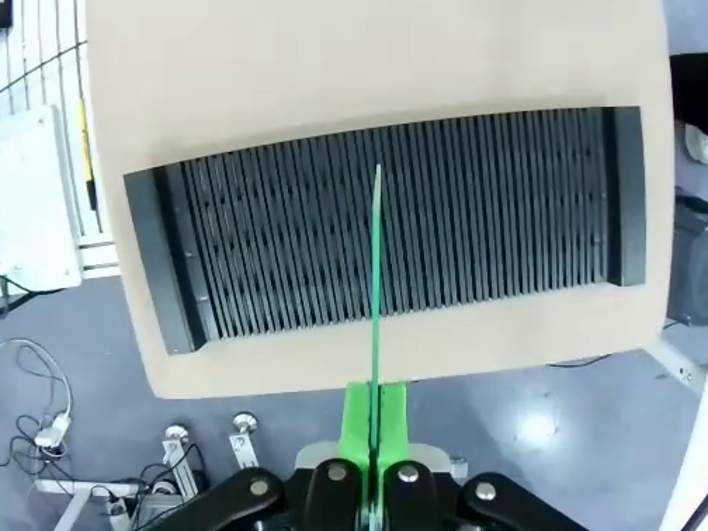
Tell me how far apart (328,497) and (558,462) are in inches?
73.67

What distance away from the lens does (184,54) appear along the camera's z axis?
432 mm

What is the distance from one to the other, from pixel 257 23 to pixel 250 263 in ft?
0.745

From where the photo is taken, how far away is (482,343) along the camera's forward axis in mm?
515

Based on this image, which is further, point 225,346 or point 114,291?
point 114,291

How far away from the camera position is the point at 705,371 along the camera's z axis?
679 millimetres

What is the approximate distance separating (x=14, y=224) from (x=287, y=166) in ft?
1.237

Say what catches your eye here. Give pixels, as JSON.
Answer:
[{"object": "held board", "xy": [375, 278]}]

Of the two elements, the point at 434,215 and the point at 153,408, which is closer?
the point at 434,215

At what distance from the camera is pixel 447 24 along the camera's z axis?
16.91 inches

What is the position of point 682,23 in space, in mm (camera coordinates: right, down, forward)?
(1001, -753, 1186)

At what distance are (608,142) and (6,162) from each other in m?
0.710

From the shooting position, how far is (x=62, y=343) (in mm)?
1456

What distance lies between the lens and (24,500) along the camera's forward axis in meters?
1.640

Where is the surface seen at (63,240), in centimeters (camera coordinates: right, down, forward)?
(-38.9, -3.5, 59.8)

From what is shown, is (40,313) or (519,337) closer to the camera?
(519,337)

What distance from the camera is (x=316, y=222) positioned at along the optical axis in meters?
0.458

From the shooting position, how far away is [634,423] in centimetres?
162.8
